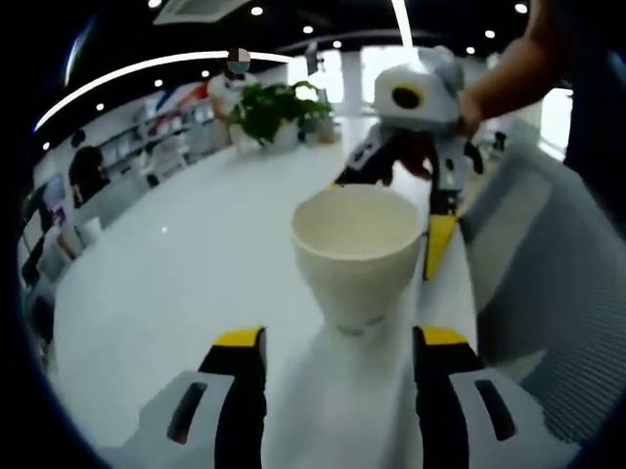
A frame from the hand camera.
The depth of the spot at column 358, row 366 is 147 mm.
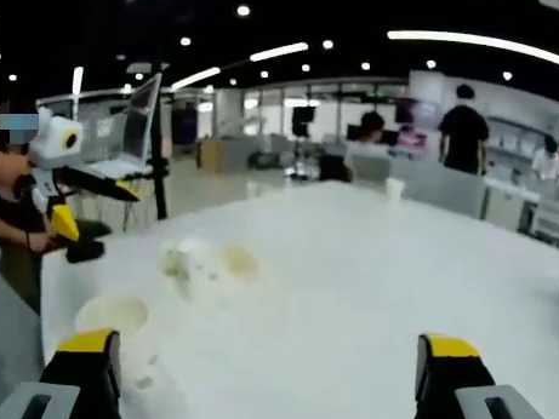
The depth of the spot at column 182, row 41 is 3929 mm.
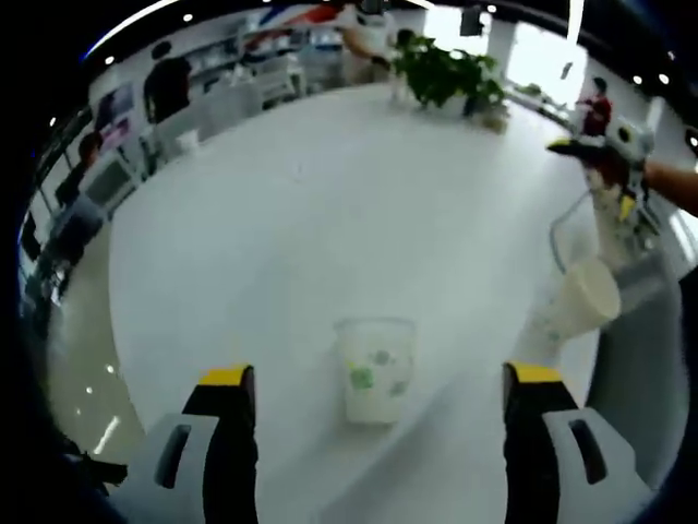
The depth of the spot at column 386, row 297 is 267 mm.
